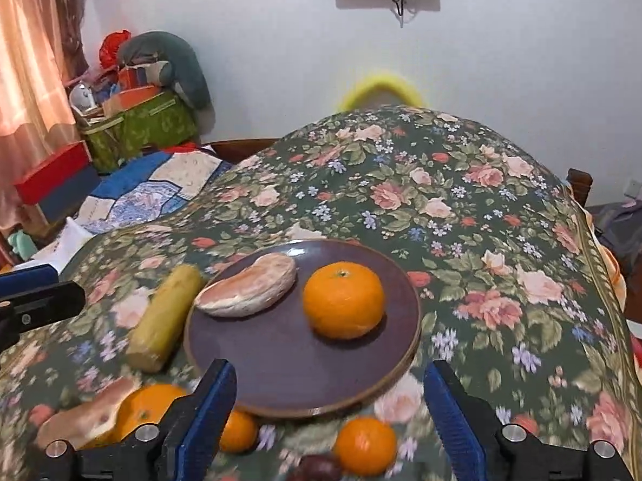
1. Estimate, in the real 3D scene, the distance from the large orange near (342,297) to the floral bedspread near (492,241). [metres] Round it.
Approximately 0.22m
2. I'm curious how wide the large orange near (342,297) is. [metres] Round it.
Approximately 0.06m
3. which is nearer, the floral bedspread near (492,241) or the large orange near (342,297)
The large orange
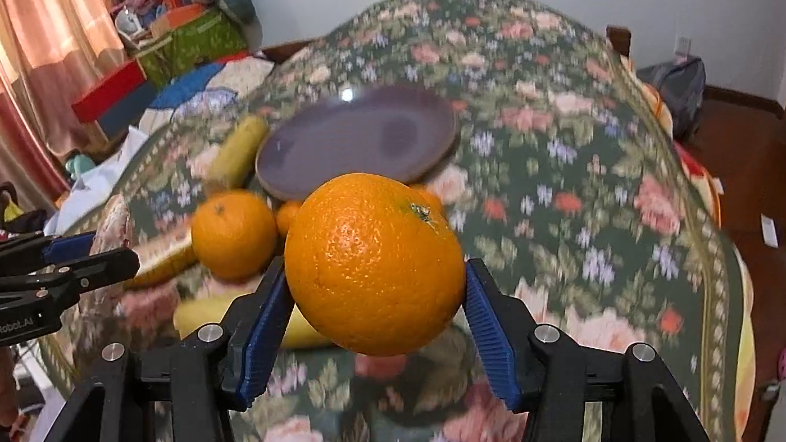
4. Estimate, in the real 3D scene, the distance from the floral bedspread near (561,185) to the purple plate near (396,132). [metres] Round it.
Approximately 0.16m
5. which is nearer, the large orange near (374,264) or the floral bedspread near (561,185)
The large orange
